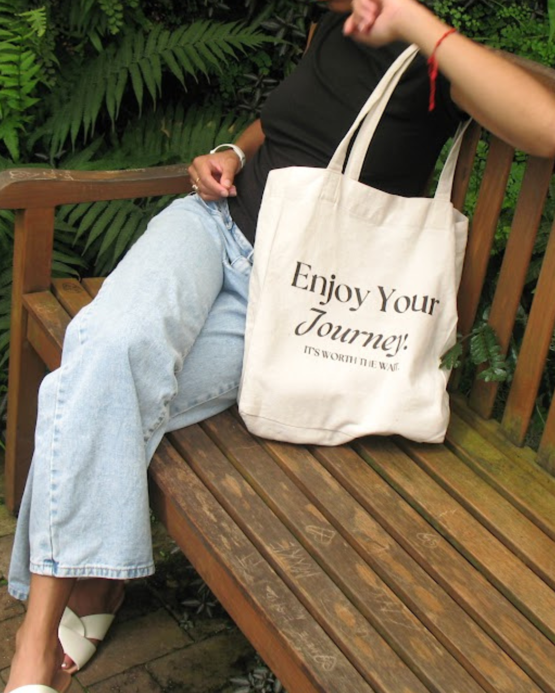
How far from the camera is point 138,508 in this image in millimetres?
2074

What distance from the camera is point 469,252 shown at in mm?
2379

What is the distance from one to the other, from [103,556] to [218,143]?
1.79m

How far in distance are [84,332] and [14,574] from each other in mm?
590

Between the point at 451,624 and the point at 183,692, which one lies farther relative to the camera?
the point at 183,692

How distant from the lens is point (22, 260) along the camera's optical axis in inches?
105

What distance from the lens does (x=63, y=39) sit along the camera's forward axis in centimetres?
357

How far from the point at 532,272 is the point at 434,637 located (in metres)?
1.18

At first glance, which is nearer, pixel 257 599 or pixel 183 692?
pixel 257 599

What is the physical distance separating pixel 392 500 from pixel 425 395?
0.84 ft

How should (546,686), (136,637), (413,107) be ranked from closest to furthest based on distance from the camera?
(546,686) < (413,107) < (136,637)

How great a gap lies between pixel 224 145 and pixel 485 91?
892 mm

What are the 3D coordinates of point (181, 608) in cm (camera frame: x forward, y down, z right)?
(271, 73, -27)

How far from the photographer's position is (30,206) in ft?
8.54

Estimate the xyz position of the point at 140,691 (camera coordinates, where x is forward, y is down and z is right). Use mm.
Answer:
(2426, 860, -343)

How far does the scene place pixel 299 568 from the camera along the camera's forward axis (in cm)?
189

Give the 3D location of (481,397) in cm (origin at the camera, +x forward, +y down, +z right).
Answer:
(242, 13, 51)

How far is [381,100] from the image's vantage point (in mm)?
2070

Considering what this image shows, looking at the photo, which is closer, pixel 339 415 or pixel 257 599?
pixel 257 599

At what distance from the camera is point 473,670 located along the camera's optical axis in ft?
5.64

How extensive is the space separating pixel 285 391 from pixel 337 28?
936 mm

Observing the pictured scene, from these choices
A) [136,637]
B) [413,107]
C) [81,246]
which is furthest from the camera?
[81,246]

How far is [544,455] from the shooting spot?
7.34 feet
